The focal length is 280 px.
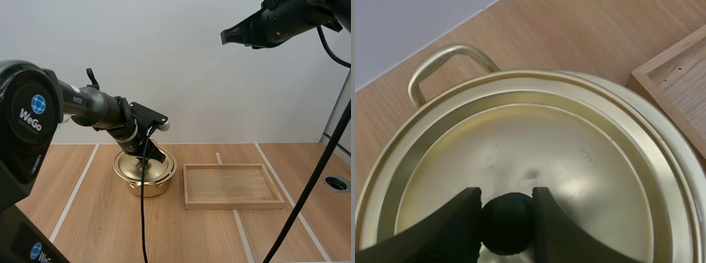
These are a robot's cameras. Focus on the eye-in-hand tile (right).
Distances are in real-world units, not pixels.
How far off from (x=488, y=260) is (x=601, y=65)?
0.585 ft

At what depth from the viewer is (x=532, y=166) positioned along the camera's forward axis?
0.487ft

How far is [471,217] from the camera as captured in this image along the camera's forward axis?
0.354ft

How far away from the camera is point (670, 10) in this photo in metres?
0.238

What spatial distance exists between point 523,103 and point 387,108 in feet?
0.547

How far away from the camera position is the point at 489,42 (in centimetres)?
26.5

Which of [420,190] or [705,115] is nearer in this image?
[420,190]

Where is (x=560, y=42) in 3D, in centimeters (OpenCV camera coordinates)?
(2.7, -8.2, 25.0)

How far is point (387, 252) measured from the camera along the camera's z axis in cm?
6.7

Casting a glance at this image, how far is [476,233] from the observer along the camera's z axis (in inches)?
4.44

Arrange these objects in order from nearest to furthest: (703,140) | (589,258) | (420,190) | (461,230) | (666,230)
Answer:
(589,258), (461,230), (666,230), (420,190), (703,140)

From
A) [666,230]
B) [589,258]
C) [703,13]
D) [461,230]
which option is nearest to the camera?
[589,258]

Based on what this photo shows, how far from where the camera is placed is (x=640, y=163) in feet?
0.465

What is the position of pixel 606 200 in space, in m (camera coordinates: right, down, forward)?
(0.038, 0.034, 0.137)

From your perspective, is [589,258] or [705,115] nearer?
[589,258]

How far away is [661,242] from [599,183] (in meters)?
0.039

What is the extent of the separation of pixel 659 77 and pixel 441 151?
170mm

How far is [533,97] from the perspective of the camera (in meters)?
0.160

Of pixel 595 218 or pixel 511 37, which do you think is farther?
pixel 511 37

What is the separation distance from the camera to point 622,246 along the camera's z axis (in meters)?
0.129

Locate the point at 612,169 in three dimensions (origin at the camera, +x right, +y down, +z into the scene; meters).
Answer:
(0.042, 0.019, 0.142)

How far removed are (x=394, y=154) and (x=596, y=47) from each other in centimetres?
18.3
